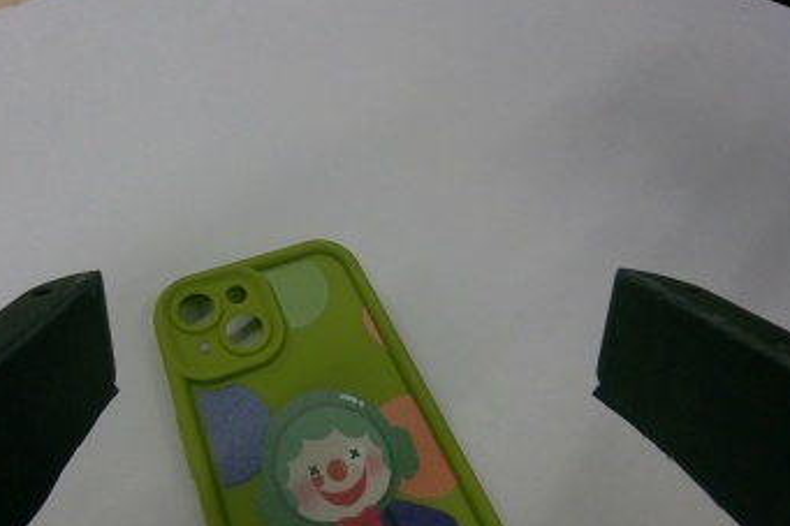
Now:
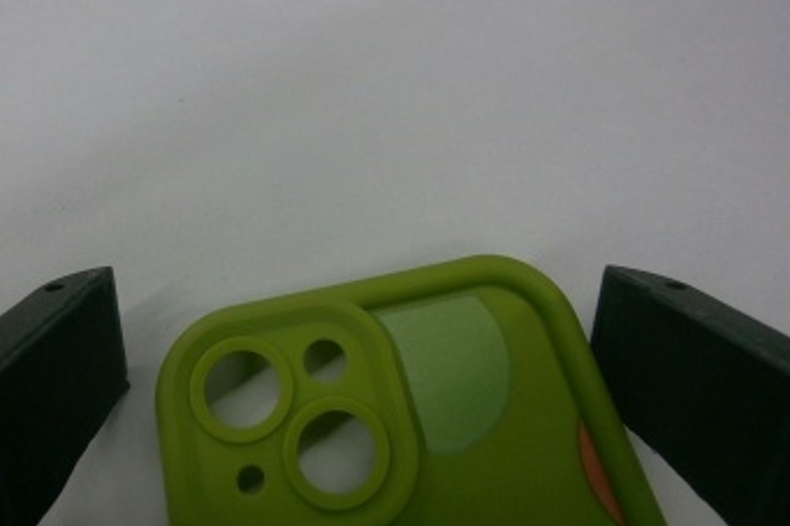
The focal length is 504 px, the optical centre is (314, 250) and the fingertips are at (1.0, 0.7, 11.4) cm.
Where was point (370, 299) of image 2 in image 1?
[258, 265]
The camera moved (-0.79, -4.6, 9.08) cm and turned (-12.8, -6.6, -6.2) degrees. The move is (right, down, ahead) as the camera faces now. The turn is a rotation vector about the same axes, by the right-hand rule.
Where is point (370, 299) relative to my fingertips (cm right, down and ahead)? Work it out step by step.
Match in image 1: (258, 265)
Lens distortion: small
With the camera's turn undone = (258, 265) rotated by (12.8, 6.6, 6.2) degrees = (321, 148)
Disparity in y = 148 - 299 = -151 px
Pixels from centre = 148 - 250 = -102 px
Depth = (focal length · move down - pixels from centre · move ahead) / disparity = (504 · (-4.6) - (-102) · 9.08) / (-151) = (-2318.4 - (-926.16)) / (-151) = -1392.24 / (-151) = 9.2 cm
Right of the camera = (x - centre x) · depth / focal length = (370 - 314) · 9.2 / 504 = 1.0 cm
Down from the camera = (y - centre y) · depth / focal length = (299 - 250) · 9.2 / 504 = 0.9 cm
From the fingertips = (right, down, depth) - fingertips = (1.0, 0.9, 9.2) - (1.0, 0.7, 11.4) = (0.0, 0.2, -2.2) cm
Between the fingers? yes
